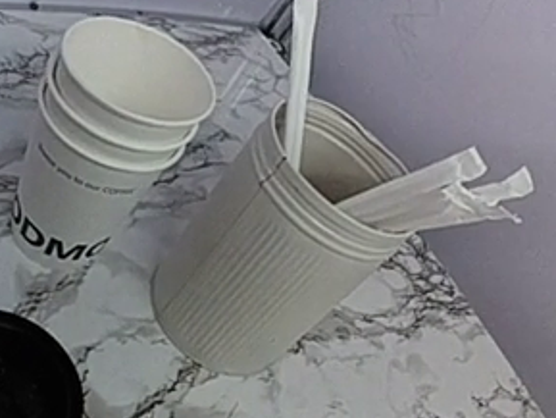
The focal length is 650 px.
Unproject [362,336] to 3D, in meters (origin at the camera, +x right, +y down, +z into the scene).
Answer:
(0.069, 0.102, 0.518)

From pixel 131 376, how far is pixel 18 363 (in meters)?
0.076

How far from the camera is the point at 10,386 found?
0.312m

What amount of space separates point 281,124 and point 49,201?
13.8 centimetres

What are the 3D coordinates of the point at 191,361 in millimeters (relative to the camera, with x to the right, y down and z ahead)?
(-56, 97, 407)

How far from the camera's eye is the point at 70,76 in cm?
29.8

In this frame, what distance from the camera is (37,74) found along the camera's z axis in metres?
0.510

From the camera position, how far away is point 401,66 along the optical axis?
75.6 centimetres

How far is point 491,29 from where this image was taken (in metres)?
0.673

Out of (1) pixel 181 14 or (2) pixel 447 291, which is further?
(1) pixel 181 14

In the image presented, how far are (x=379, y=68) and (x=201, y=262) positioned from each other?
47.6cm

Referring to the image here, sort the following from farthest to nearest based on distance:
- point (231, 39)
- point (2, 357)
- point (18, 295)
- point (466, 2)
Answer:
point (231, 39), point (466, 2), point (18, 295), point (2, 357)

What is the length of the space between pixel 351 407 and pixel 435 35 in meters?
0.451

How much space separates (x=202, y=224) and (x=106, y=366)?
0.103m

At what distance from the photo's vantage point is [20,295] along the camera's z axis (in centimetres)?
36.7

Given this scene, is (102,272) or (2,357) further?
(102,272)

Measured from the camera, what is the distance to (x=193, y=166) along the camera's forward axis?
1.776 ft

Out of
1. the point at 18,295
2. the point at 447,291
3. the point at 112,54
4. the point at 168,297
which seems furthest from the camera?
the point at 447,291

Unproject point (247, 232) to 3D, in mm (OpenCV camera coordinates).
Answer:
(-17, 13, 351)

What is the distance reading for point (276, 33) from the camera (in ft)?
2.774

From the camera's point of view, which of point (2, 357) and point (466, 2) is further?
point (466, 2)

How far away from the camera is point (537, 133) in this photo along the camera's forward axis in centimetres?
65.1

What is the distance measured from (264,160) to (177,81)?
2.68 inches
